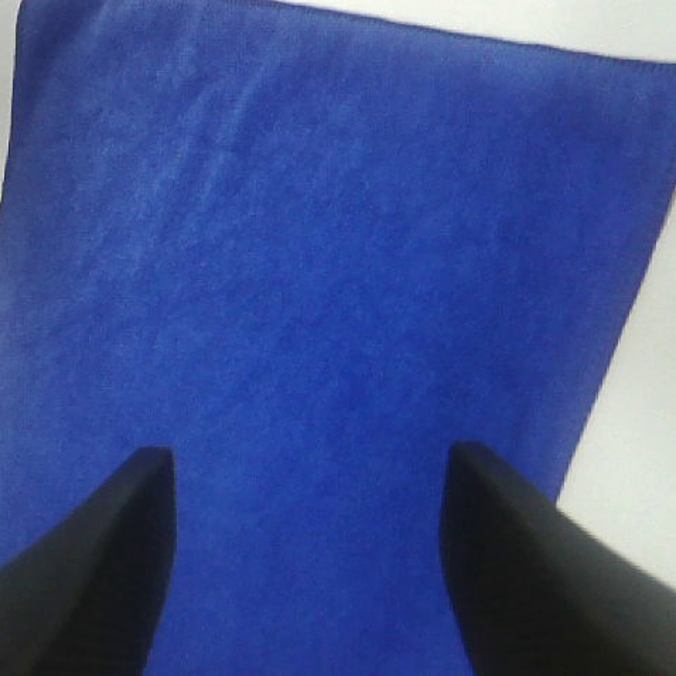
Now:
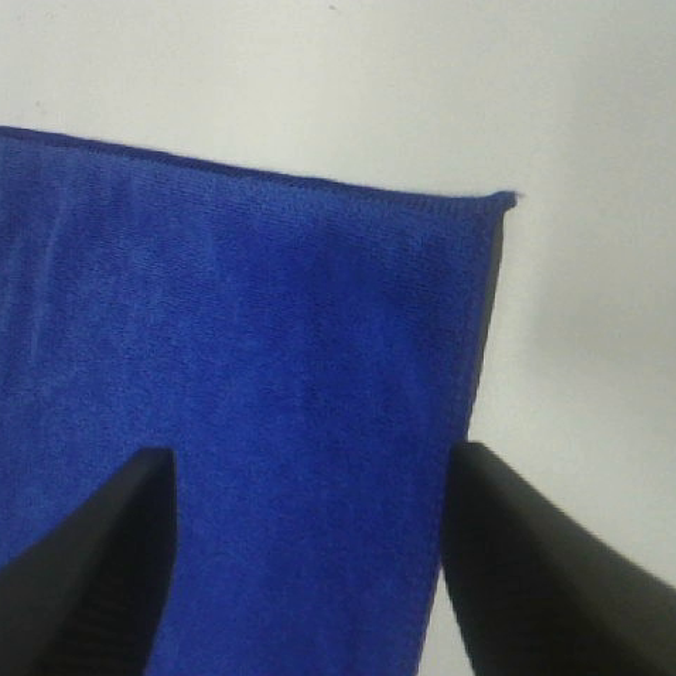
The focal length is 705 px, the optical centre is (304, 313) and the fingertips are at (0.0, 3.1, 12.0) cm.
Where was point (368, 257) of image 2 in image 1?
[594, 105]
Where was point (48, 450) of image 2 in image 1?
[206, 288]
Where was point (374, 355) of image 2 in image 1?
[578, 191]
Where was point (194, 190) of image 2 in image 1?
[422, 47]
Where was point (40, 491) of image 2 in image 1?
[190, 326]
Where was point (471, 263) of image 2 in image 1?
out of view
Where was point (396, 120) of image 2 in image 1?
out of view
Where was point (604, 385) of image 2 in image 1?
out of view
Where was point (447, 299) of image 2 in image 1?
[659, 142]
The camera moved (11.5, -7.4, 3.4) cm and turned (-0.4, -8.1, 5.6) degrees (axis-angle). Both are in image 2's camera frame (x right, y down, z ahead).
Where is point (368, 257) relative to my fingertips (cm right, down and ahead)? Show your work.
Same point in image 1: (594, 105)
Lens distortion: small
Corrected for the turn = (594, 105) rotated by (0.4, 8.1, -5.6) degrees = (695, 50)
Disparity in x = 695 - 368 = 327 px
Pixels from centre = 695 - 304 = 391 px
Depth = (focal length * move right - pixels from centre * move ahead) / disparity = (705 * 11.5 - 391 * 3.4) / 327 = (8107.5 - 1329.4) / 327 = 6778.1 / 327 = 20.7 cm
Right of the camera = (x - centre x) * depth / focal length = (368 - 304) * 20.7 / 705 = 1.9 cm
Down from the camera = (y - centre y) * depth / focal length = (257 - 313) * 20.7 / 705 = -1.6 cm
Offset = (right, down, depth) - fingertips = (1.9, -1.6, 20.7) - (0.0, 3.1, 12.0) = (1.9, -4.7, 8.7) cm
If I closed now, would that point be between the fingertips? no
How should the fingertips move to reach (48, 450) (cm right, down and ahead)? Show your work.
Same point in image 1: (206, 288)
Lens distortion: small
Corrected for the turn = (206, 288) rotated by (0.4, 8.1, -5.6) degrees = (304, 288)
Disparity in x = 304 - 48 = 256 px
Pixels from centre = 304 - 304 = 0 px
Depth = (focal length * move right - pixels from centre * move ahead) / disparity = (705 * 11.5 - 0 * 3.4) / 256 = (8107.5 - 0) / 256 = 8107.5 / 256 = 31.7 cm
Right of the camera = (x - centre x) * depth / focal length = (48 - 304) * 31.7 / 705 = -11.5 cm
Down from the camera = (y - centre y) * depth / focal length = (450 - 313) * 31.7 / 705 = 6.2 cm
Offset = (right, down, depth) - fingertips = (-11.5, 6.2, 31.7) - (0.0, 3.1, 12.0) = (-11.5, 3.1, 19.7) cm
If I closed now, would that point be between the fingertips? no
